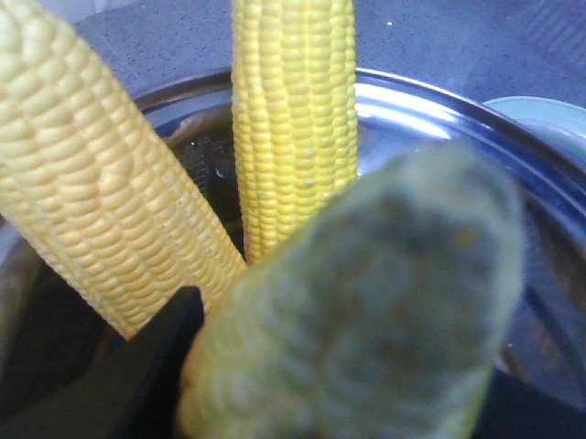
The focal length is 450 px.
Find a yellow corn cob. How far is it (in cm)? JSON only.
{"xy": [296, 123], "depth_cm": 14.1}
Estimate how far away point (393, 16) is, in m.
0.50
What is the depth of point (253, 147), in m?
0.15
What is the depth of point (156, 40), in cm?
42.2
